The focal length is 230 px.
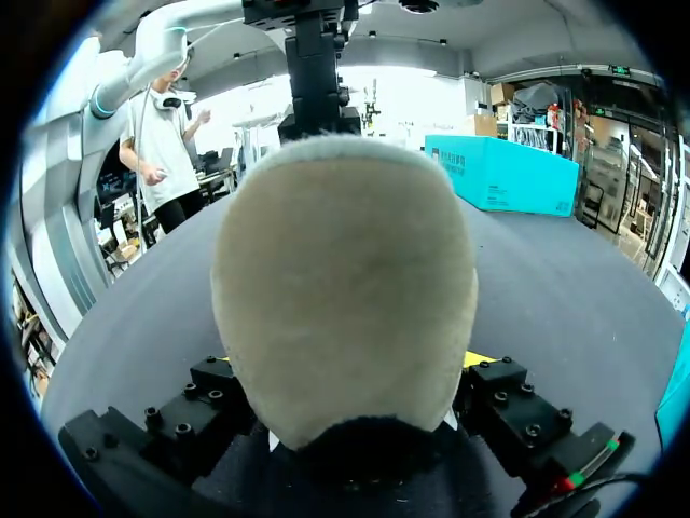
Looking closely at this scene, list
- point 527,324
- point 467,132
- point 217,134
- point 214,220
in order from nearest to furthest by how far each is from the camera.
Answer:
point 527,324, point 214,220, point 467,132, point 217,134

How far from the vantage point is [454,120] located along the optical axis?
3461 millimetres

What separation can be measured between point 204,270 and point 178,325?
0.315 ft

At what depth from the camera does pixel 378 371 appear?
0.048 meters

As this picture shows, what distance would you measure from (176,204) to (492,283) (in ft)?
4.231

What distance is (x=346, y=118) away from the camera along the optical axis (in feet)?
0.503

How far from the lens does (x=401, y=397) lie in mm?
50

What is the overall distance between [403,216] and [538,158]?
0.471 m

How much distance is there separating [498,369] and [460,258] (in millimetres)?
50

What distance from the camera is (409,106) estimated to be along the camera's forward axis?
3.272m

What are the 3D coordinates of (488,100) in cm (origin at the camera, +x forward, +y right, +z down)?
(329.3, 274.6, -351.6)

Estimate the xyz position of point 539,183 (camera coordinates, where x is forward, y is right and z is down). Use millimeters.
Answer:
(331, 364, -166)

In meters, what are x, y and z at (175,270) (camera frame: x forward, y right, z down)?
(0.233, -0.252, 0.006)

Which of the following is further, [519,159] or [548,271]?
[519,159]

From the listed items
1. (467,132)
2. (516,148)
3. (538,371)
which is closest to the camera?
(538,371)

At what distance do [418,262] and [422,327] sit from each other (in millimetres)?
15

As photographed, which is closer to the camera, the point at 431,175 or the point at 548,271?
the point at 431,175

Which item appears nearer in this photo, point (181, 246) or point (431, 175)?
point (431, 175)

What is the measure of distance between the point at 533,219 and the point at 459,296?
0.432 m

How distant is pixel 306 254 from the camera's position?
0.144ft

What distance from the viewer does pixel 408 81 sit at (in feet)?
10.153

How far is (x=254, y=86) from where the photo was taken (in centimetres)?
153.9

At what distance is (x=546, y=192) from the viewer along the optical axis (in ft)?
1.116
